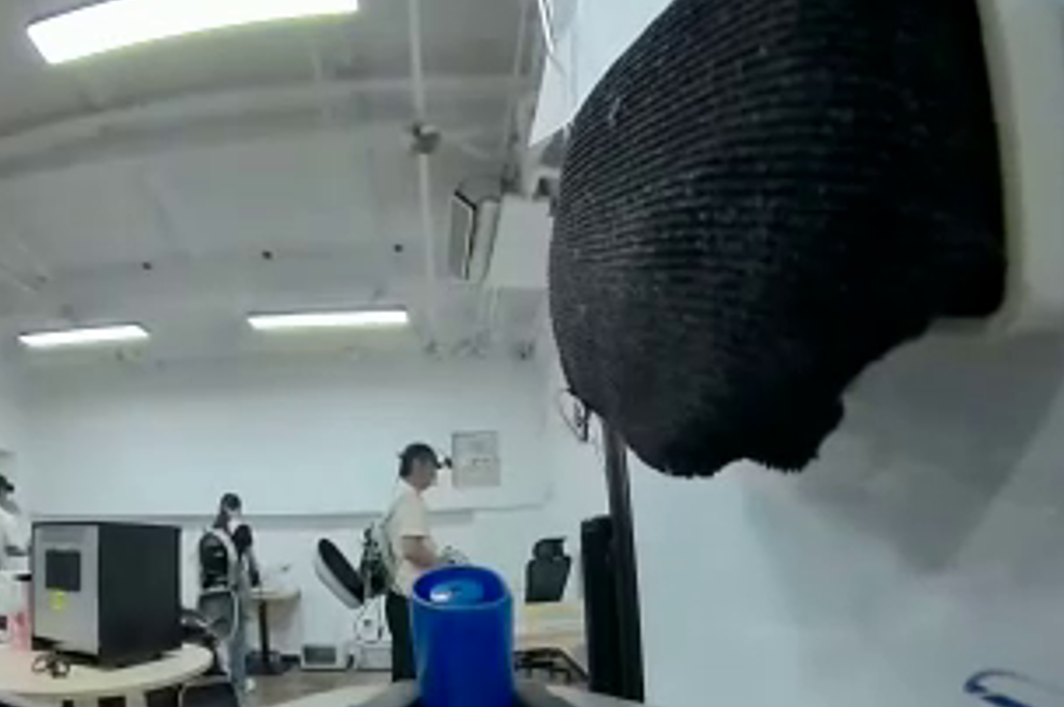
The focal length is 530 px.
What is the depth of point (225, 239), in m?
3.52
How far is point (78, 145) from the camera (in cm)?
255.2
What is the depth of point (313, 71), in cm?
238.1
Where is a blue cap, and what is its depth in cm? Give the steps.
Pixel: (467, 614)
Endpoints: (421, 677), (512, 677)
Span in the image = 512 - 421 = 91 px
True span: about 1.7 cm
Depth = focal length * true span / span in the image = 530 * 1.7 / 91 = 9.9 cm
